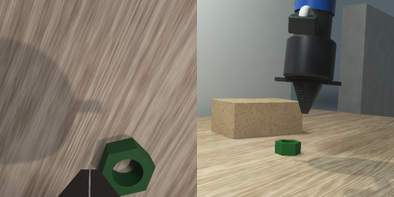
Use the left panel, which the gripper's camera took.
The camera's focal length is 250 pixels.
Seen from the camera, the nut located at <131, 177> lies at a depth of 20.8 cm.
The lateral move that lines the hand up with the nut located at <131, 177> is 3.4 cm right.
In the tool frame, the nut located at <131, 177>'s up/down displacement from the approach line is 5.4 cm down.
